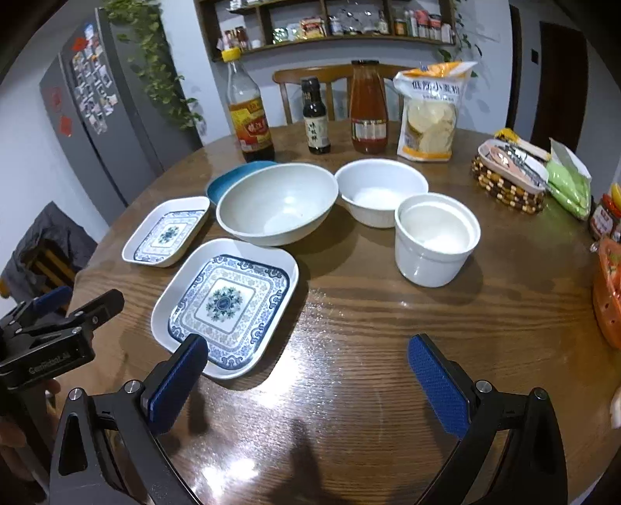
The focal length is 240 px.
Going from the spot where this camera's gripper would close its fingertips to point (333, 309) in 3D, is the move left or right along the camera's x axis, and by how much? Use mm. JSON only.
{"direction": "right", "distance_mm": 23}

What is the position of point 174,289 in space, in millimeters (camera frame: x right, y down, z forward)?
(-161, 28, 255)

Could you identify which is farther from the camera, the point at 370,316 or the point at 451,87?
the point at 451,87

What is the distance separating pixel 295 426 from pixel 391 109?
1.386 meters

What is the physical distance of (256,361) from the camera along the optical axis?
0.625 feet

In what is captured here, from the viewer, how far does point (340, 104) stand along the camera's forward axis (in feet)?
3.766

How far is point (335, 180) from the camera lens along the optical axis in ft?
0.868

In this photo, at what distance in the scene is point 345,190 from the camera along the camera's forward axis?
0.302 m

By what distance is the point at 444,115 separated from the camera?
305 mm

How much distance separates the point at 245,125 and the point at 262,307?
0.332 m

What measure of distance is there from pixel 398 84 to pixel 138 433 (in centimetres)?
47.4

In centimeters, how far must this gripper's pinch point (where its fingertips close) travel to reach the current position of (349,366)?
8.4

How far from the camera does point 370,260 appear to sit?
25.8cm

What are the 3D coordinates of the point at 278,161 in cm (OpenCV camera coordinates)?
(-5.9, -20.9, 44.5)

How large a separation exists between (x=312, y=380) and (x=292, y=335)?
4.8 centimetres

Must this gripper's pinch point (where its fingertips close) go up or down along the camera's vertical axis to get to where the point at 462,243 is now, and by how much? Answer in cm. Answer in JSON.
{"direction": "up", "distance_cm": 5.9}

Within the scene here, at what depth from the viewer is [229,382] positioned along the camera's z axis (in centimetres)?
19.2

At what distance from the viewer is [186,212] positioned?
37.6cm

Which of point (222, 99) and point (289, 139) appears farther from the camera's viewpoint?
point (222, 99)

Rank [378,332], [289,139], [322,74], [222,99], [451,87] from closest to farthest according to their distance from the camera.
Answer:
[378,332]
[451,87]
[289,139]
[322,74]
[222,99]

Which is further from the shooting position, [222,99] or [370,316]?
[222,99]

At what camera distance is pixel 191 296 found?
25.8cm

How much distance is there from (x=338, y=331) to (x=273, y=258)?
0.109 m

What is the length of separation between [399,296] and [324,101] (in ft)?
4.053

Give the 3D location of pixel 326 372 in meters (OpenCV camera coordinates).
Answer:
(0.015, 0.090, 0.189)

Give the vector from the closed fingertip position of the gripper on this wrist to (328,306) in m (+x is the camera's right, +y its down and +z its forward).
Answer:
(0.019, 0.003, 0.101)

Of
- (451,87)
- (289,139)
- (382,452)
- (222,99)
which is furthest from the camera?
(222,99)
